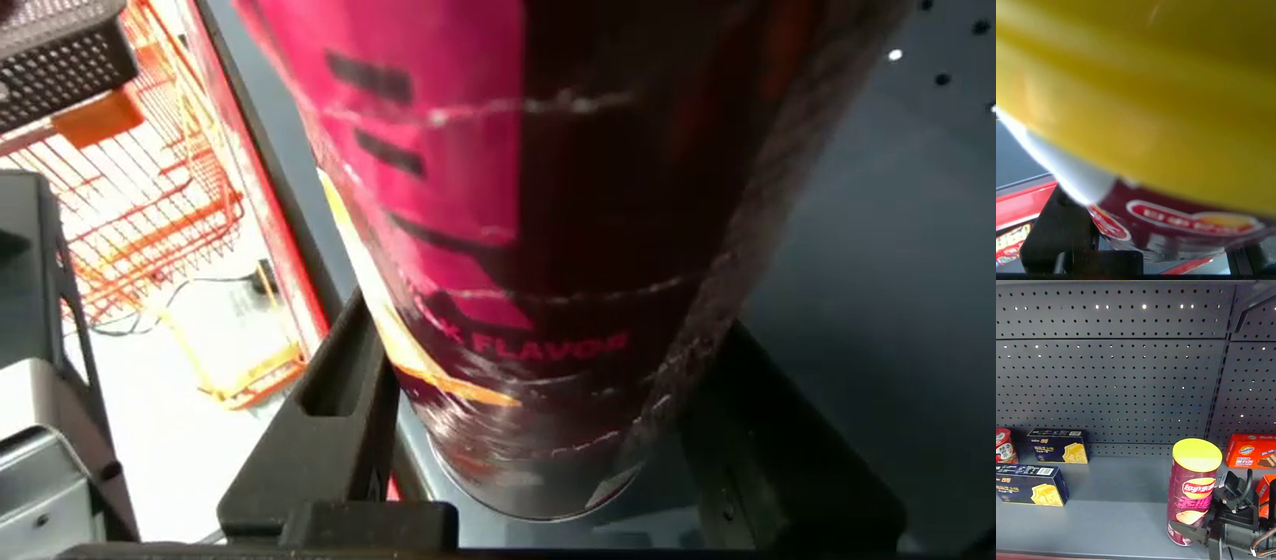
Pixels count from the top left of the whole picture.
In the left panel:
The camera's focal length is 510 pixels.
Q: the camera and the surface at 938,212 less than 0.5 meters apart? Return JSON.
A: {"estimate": true}
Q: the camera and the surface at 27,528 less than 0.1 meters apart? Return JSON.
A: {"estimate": false}
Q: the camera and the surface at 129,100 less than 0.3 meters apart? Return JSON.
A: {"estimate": false}
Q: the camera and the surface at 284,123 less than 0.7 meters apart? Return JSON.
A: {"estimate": true}
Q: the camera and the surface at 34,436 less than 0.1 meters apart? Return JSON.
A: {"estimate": false}
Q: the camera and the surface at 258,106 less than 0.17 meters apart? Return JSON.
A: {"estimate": false}
